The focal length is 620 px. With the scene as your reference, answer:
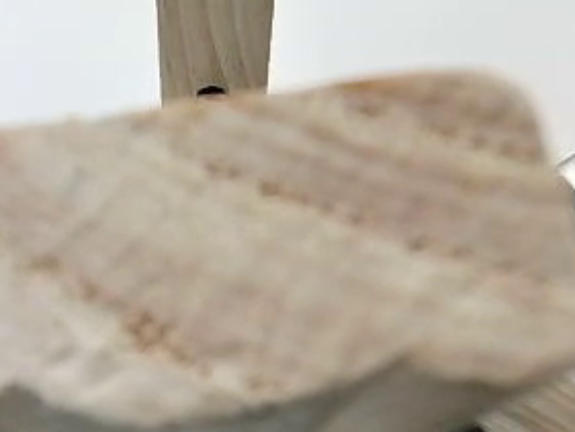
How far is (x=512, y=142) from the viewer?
0.058m

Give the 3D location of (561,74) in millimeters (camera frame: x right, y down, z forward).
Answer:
(171, -84, 456)

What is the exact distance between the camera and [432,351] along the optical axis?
4.9 centimetres

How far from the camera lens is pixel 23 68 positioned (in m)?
0.512

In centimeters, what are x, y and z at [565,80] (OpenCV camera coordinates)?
(17.1, -7.9, 45.1)

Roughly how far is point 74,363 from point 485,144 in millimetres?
39

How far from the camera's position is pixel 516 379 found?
0.049m

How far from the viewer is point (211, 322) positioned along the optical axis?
49mm

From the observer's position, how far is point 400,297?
5.1 cm

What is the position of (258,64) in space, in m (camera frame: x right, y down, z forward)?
(-0.007, -0.033, 0.151)

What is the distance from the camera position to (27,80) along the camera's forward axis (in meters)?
0.500

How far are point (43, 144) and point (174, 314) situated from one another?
0.068 ft

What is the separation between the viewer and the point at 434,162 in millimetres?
57

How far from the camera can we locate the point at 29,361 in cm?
4.7

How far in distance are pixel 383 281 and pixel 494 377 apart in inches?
0.44

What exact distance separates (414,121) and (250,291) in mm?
21
